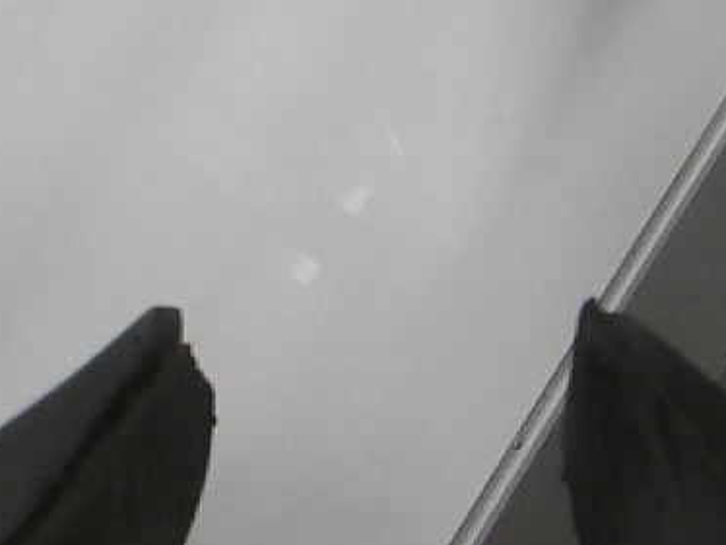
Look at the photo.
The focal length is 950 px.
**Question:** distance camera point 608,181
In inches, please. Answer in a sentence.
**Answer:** In this image, the depth of point 608,181 is roughly 17.0in.

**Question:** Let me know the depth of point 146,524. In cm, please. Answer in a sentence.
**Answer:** Seen from the camera, point 146,524 lies at a depth of 10.0cm.

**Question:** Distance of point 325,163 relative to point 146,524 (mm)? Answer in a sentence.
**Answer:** The segment joining point 146,524 and point 325,163 has a length of 254mm.

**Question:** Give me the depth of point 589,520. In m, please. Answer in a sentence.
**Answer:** The range from the camera to point 589,520 is 0.114m.

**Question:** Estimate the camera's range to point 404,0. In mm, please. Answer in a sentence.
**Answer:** Point 404,0 lies at roughly 344mm from the camera.

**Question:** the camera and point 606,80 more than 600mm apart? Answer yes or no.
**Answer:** no

